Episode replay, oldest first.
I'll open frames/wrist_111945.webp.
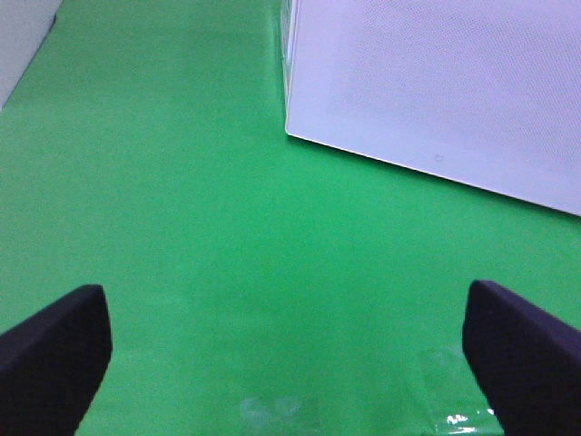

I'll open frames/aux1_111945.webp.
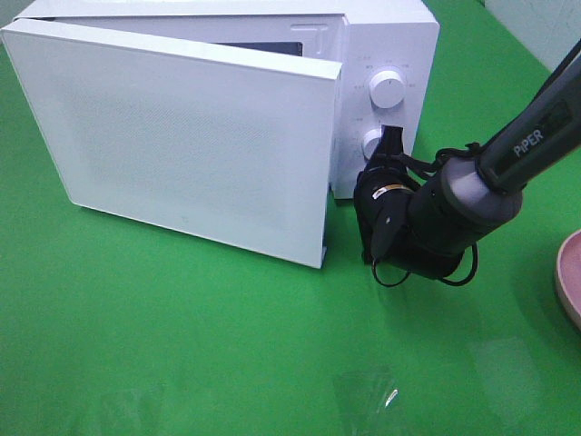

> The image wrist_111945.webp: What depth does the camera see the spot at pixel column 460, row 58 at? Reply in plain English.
370 mm from the camera.
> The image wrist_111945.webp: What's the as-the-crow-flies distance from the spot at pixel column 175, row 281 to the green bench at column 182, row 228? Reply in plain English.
I get 58 mm.
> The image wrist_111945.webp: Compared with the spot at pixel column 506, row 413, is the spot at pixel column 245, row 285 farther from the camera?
yes
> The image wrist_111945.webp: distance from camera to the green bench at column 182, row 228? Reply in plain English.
432 mm or so.
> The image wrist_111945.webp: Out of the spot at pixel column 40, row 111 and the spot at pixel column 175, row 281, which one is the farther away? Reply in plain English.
Farther: the spot at pixel column 40, row 111
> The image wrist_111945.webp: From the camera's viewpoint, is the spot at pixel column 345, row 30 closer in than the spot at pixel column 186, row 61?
yes
